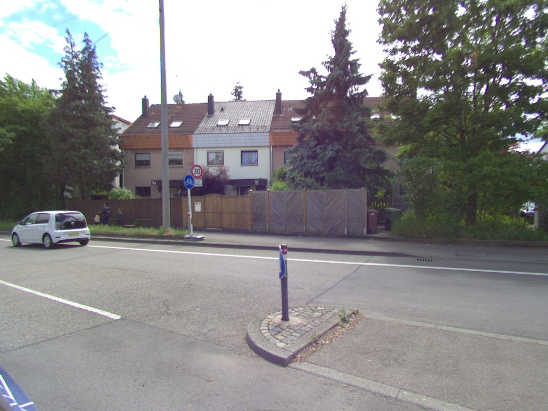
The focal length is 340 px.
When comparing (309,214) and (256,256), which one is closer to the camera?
(256,256)

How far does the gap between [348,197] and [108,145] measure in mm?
19782

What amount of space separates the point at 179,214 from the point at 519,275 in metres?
15.6

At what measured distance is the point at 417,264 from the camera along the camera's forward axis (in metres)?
8.88

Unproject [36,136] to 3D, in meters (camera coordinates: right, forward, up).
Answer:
(-18.34, 26.21, 5.22)

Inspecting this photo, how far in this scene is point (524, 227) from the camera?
1324 centimetres

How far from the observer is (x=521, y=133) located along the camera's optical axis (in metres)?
10.3

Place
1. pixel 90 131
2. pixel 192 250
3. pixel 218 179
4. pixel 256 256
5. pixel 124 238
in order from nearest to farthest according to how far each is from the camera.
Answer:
pixel 256 256 < pixel 192 250 < pixel 124 238 < pixel 218 179 < pixel 90 131

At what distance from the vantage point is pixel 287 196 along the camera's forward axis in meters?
15.2

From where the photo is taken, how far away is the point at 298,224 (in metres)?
14.9

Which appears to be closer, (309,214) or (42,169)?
(309,214)

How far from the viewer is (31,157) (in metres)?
26.1

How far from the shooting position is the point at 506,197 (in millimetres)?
11960

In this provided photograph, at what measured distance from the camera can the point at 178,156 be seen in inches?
1076

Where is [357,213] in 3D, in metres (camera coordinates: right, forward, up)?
(3.28, 13.55, -0.31)

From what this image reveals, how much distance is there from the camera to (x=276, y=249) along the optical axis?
39.3ft

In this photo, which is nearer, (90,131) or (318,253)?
(318,253)

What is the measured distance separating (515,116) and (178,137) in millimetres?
22363

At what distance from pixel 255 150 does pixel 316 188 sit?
1259 cm

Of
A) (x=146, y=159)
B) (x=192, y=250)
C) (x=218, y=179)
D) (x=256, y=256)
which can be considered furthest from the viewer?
(x=146, y=159)

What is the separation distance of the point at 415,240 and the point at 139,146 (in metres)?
22.7

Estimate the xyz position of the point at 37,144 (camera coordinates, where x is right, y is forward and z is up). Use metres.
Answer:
(-18.92, 27.08, 4.71)

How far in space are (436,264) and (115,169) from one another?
23098mm
